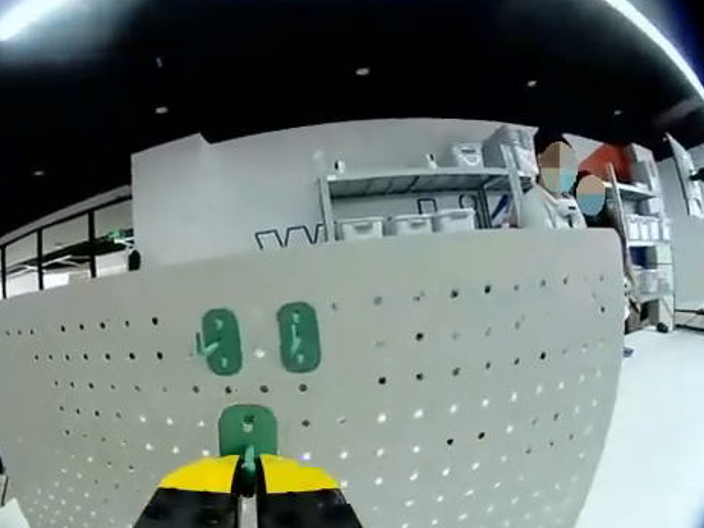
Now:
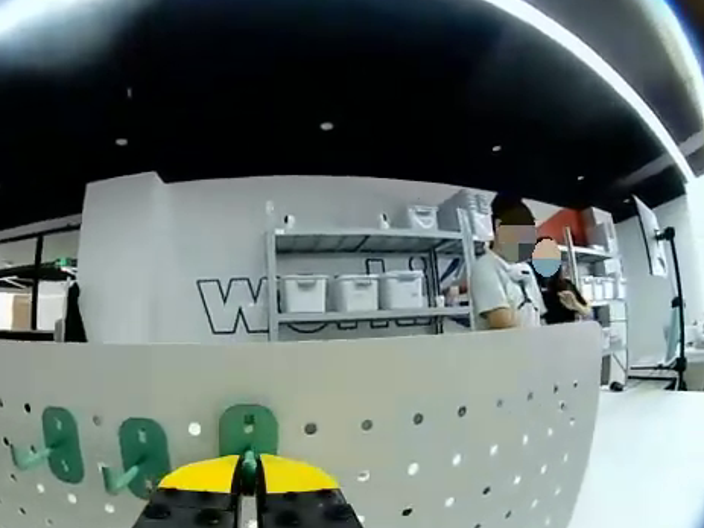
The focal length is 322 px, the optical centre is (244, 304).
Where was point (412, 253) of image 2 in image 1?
[462, 191]
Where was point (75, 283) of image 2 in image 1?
[134, 251]
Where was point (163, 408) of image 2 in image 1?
[312, 291]
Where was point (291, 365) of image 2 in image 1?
[399, 251]
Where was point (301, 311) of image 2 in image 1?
hidden
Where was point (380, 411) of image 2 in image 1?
[460, 282]
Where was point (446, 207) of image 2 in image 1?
[490, 144]
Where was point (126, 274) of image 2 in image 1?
[185, 236]
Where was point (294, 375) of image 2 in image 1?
[401, 257]
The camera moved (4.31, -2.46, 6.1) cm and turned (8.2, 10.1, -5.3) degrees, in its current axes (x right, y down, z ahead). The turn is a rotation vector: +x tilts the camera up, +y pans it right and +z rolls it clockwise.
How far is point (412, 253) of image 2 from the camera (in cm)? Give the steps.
In image 1: (462, 191)
Lens distortion: too large to triangulate
Estimated depth ~ 259.9 cm
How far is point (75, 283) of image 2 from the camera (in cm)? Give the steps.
In image 1: (134, 251)
Lens distortion: too large to triangulate
Estimated depth ~ 242.2 cm
